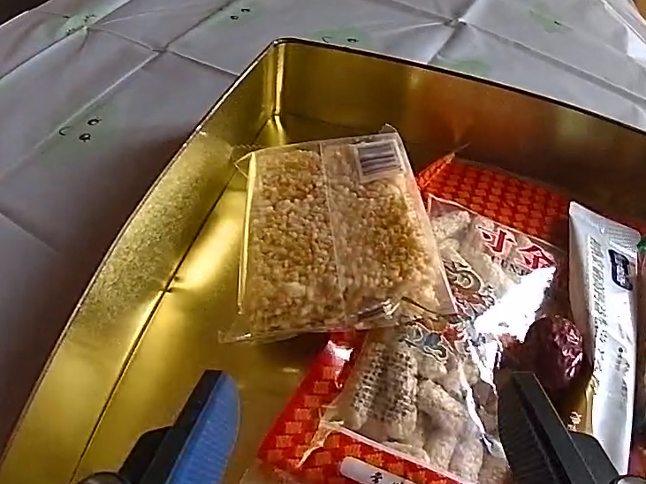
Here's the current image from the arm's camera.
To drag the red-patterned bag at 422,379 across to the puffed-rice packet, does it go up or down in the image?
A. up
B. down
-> A
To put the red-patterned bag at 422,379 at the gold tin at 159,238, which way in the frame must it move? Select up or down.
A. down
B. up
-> B
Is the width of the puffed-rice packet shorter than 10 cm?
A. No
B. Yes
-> B
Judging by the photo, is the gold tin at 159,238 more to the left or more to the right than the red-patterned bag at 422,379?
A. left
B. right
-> A
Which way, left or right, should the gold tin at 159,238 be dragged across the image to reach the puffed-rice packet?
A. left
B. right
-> B
